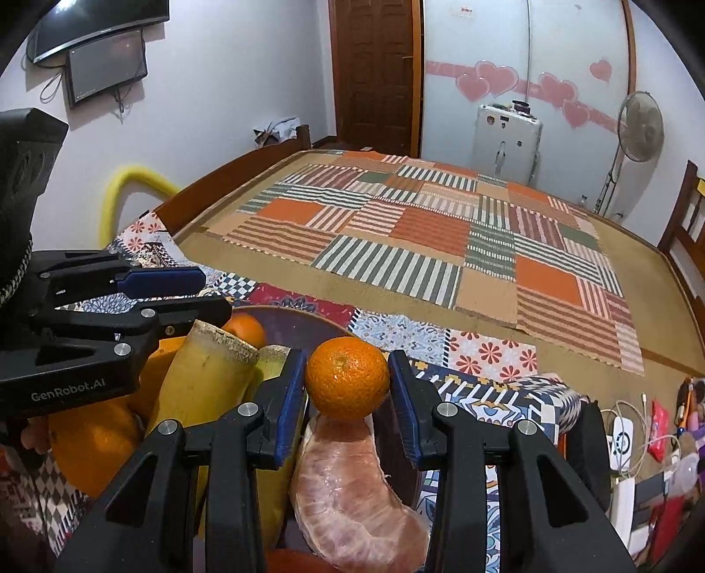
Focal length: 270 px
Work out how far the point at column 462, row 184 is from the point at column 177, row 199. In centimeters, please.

92.4

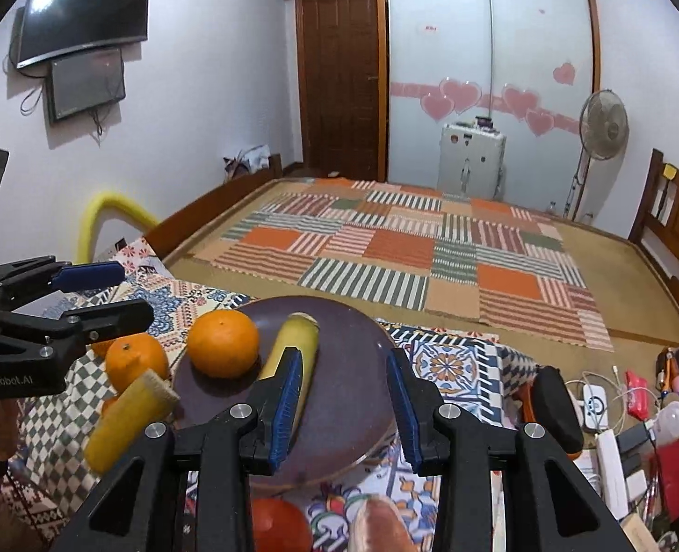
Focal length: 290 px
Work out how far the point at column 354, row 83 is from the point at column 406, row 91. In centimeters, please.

79.2

